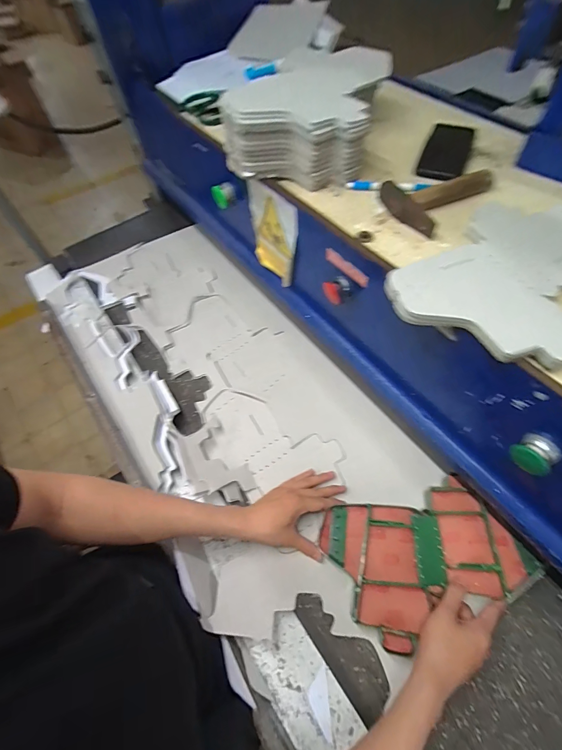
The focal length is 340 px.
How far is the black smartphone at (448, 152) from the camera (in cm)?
55.4
